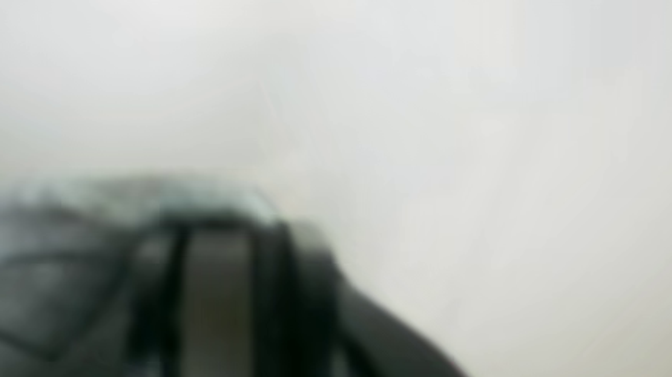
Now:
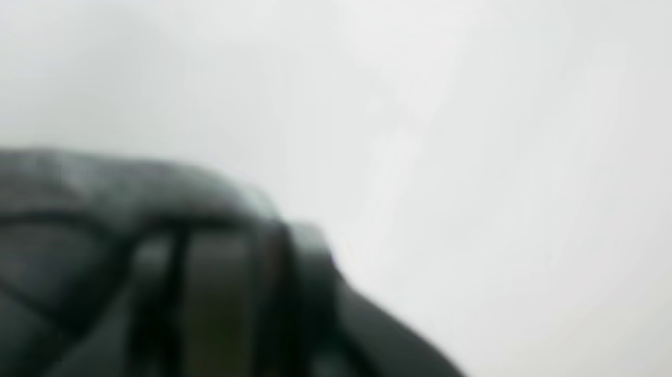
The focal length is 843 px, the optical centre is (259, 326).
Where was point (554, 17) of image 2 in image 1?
out of view
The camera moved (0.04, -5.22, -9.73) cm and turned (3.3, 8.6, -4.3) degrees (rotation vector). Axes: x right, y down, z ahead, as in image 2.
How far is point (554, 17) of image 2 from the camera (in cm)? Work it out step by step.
Same point in image 1: out of view, so can't triangulate
Estimated depth ≈ 49.1 cm
